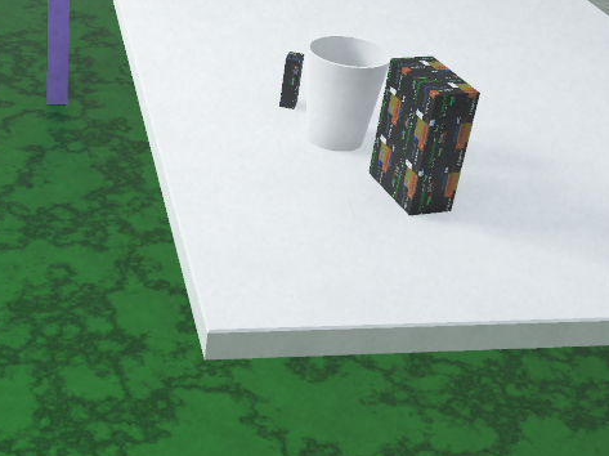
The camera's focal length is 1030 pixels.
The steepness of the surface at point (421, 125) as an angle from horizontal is 90 degrees.
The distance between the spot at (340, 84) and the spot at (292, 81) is 11.9 centimetres.
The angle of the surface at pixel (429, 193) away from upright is 0 degrees.
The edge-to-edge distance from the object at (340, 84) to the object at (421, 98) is 3.5 centimetres.
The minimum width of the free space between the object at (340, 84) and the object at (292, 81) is 3.7 centimetres.
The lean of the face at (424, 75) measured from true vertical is 89 degrees.
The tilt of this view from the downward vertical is 59 degrees.
